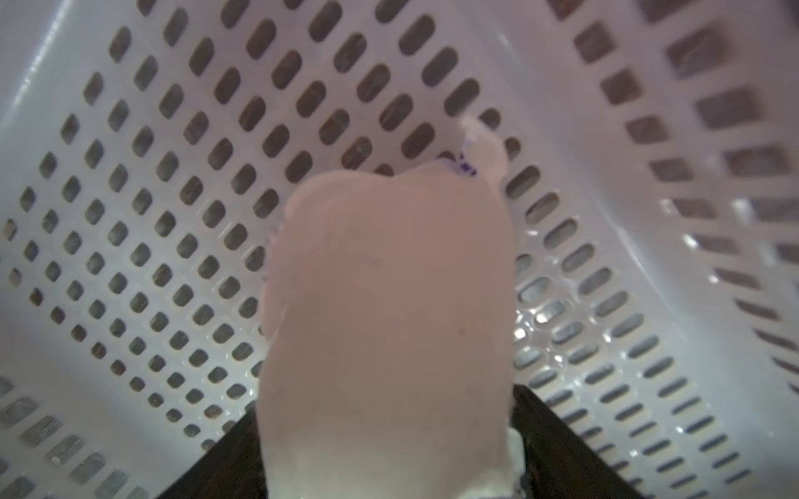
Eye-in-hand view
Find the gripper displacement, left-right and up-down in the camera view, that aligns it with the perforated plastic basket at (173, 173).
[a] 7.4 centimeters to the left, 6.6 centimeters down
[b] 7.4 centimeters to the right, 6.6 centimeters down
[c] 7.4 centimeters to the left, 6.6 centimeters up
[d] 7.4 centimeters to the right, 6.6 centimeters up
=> [c] 7.4 centimeters to the left, 6.6 centimeters up
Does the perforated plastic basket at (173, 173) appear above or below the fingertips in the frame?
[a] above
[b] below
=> [a] above
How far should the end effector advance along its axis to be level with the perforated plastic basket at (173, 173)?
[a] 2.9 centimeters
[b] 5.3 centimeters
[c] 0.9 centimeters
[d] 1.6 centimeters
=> [a] 2.9 centimeters
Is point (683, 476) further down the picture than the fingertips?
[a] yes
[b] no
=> [a] yes
